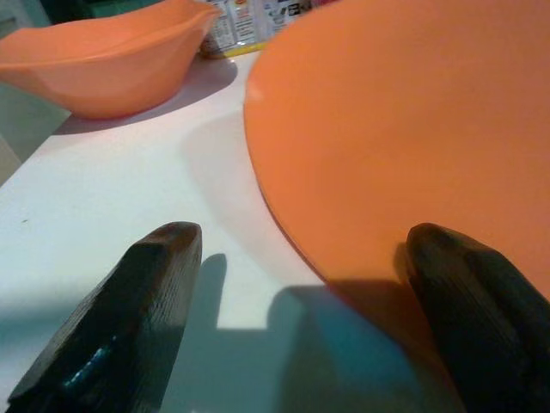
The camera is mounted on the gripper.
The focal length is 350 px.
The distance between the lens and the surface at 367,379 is 3 inches.
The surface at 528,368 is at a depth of 2 inches.
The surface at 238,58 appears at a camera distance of 14 inches.
